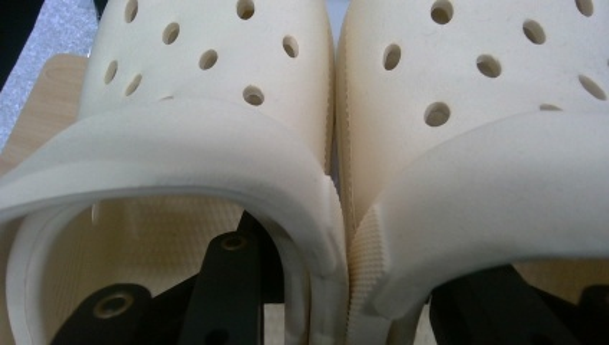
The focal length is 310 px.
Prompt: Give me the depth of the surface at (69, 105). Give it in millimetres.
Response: 411 millimetres.

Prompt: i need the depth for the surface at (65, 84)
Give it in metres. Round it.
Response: 0.42 metres.

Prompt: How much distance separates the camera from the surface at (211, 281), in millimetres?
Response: 62 millimetres.

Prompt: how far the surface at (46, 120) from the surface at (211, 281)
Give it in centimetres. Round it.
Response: 48 centimetres.

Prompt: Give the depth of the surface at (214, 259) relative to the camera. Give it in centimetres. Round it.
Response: 7 centimetres.

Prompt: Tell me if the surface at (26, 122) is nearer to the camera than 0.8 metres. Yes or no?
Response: Yes.

